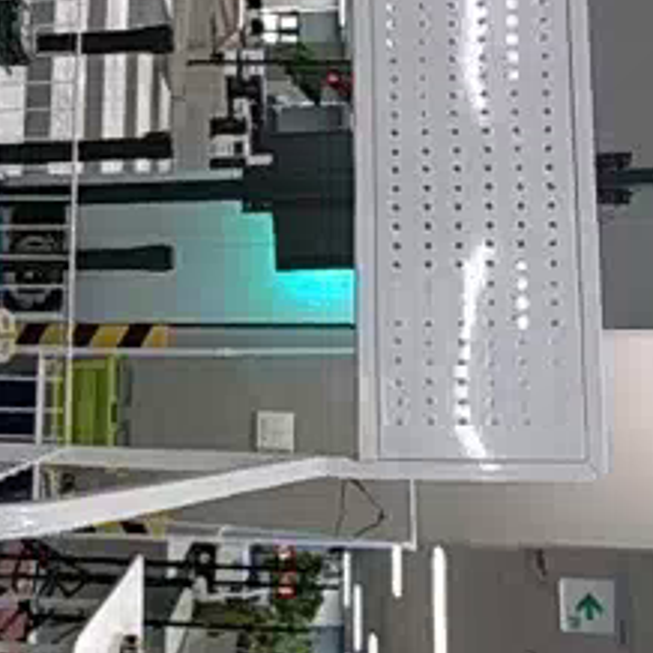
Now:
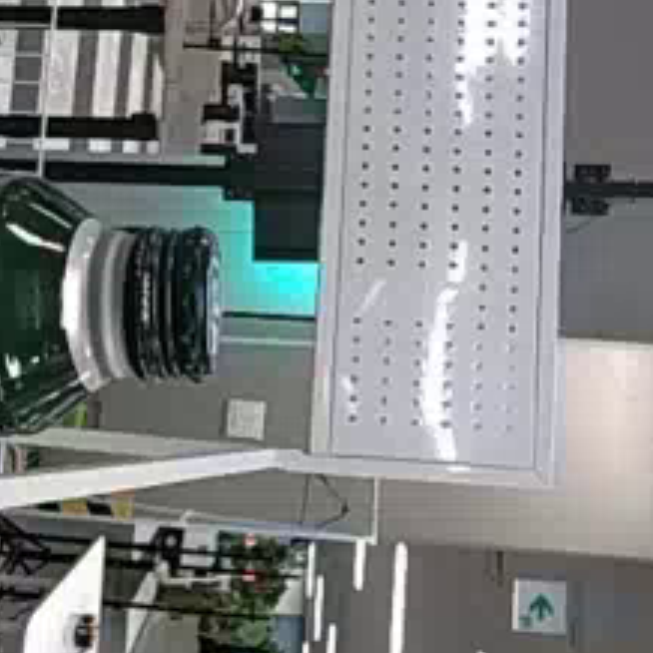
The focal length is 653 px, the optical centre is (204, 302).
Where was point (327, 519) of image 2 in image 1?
[364, 527]
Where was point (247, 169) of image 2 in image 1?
[262, 180]
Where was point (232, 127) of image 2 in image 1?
[240, 139]
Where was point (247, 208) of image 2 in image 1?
[266, 219]
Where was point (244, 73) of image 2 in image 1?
[248, 86]
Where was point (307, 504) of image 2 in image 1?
[342, 513]
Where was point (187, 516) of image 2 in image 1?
[222, 531]
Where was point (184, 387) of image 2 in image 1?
[214, 400]
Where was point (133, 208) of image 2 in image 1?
[151, 227]
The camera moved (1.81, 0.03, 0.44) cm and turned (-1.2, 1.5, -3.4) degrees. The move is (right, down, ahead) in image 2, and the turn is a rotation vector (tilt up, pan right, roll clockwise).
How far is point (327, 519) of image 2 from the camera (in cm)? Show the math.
Match in image 1: (364, 527)
Lens distortion: small
Without the rotation = (364, 527) rotated by (1.2, -1.5, 3.4) degrees = (332, 519)
Shift in x = 332 − 327 = 5 px, too small to triangulate
Depth ≈ 206.0 cm
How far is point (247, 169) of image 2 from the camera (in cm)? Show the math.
Match in image 1: (262, 180)
Lens distortion: small
Without the rotation = (262, 180) rotated by (1.2, -1.5, 3.4) degrees = (253, 169)
Shift in x = 253 − 247 = 6 px, too small to triangulate
Depth ≈ 146.9 cm
